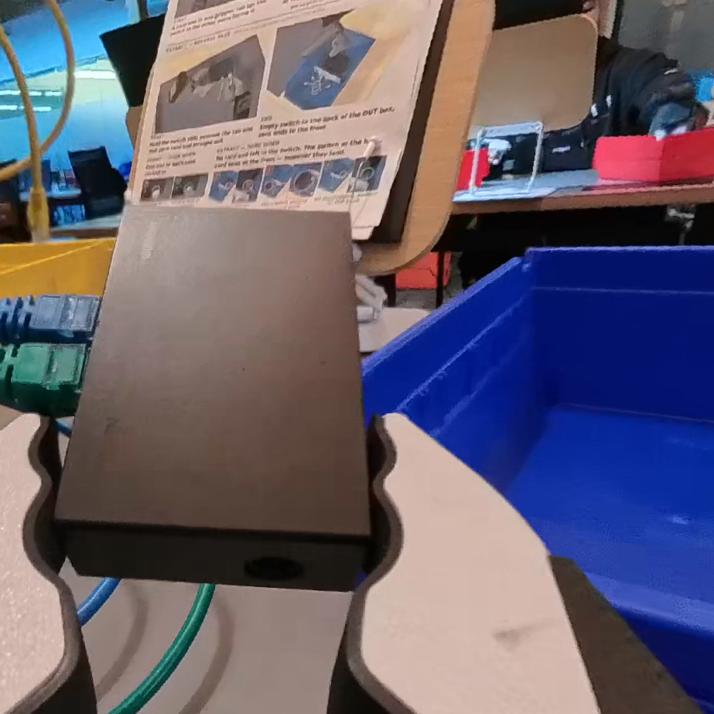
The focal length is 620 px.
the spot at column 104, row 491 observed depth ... 97 mm
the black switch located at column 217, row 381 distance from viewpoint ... 117 mm
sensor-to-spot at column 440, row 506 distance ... 102 mm
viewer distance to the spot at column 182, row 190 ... 619 mm
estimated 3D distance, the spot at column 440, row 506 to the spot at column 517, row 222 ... 1860 mm
